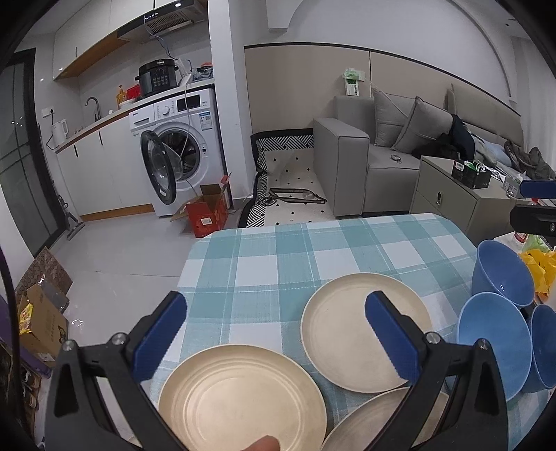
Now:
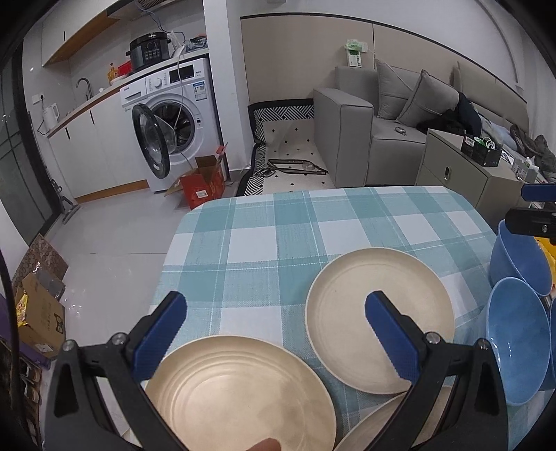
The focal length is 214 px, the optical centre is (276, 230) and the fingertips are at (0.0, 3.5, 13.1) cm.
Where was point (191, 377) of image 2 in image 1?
[202, 382]
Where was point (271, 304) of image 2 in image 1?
[272, 321]
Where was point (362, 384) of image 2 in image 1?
[349, 385]
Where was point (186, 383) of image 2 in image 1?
[197, 387]
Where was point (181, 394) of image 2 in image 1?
[192, 398]
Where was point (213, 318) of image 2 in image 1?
[222, 332]
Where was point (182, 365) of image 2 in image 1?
[195, 371]
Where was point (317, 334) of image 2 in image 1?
[311, 345]
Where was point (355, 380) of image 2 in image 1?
[344, 382]
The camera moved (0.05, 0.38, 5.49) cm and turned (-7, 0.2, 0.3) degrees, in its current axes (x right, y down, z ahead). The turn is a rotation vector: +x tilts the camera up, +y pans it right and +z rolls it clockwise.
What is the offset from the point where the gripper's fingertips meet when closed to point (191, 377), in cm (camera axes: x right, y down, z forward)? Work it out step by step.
In image 1: (202, 382)
Lens distortion: too large to triangulate
Depth by eye ≈ 18.2 cm
Right of the camera ≈ -9.4 cm
Down from the camera ≈ 16.3 cm
Offset = (right, down, depth) - fingertips = (-9.4, 16.3, 18.2) - (0.0, 3.5, 13.1) = (-9.4, 12.8, 5.1) cm
Between the fingers? no
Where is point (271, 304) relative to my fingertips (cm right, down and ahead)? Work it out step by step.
In image 1: (272, 321)
Lens distortion: too large to triangulate
Depth by eye ≈ 26.2 cm
Right of the camera ≈ -0.7 cm
Down from the camera ≈ 9.5 cm
Offset = (right, down, depth) - fingertips = (-0.7, 9.5, 26.2) - (0.0, 3.5, 13.1) = (-0.7, 6.0, 13.1) cm
Between the fingers? no
